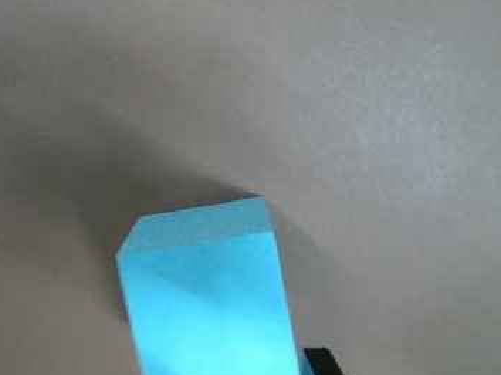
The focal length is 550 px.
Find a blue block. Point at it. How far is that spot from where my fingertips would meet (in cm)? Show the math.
Where the fingertips would meet: at (141, 357), depth: about 16.4 cm
Blue block: at (197, 269), depth: about 20.1 cm
Forward = object depth - fingertip depth = 20.1 - 16.4 = 3.7 cm
Right of the fingertips: about 1.8 cm
Down from the fingertips: about -1.9 cm
Total distance = sqrt(forward^2 + right^2 + down^2) = sqrt(3.7^2 + 1.8^2 + (-1.9)^2) = 4.5 cm
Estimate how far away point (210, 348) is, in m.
0.204
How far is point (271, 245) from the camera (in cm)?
19.7
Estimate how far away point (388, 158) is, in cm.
24.8
